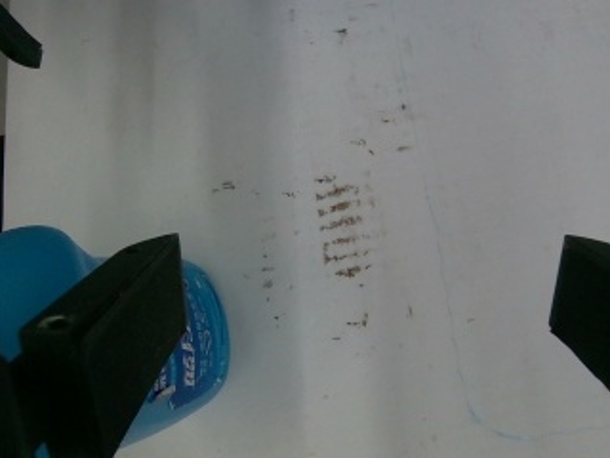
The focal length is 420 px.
Please tell me the depth of the spot at 483,79 as seen from the camera. (Unit: centimeters) Digits only.

29.3

The spot at 534,208 and the bottle seen at 12,277: which is further from the camera?

spot at 534,208

Depth of the spot at 450,395 from the viewer, in centimeters? Digits only.

25.6

